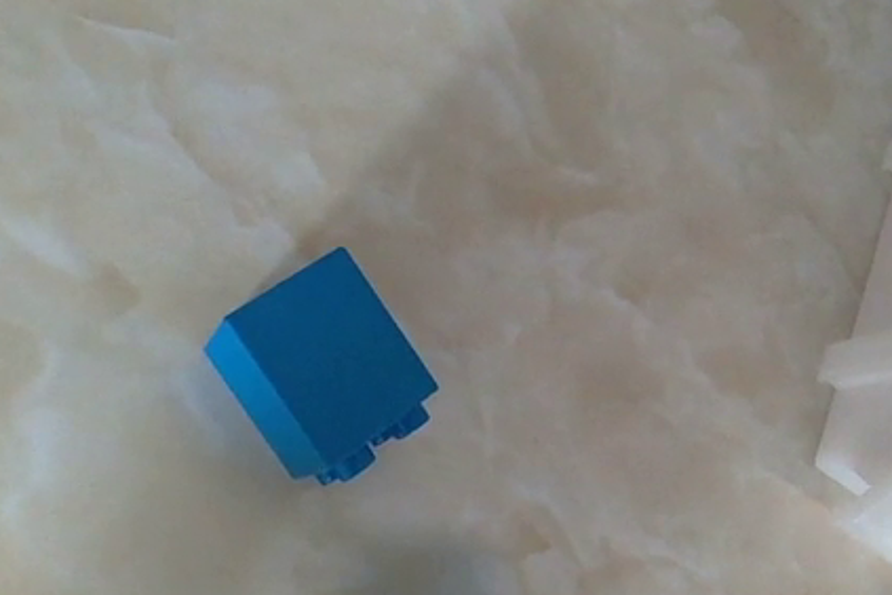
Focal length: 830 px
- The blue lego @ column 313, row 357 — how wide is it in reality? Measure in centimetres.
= 3.9
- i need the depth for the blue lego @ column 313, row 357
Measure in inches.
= 6.9
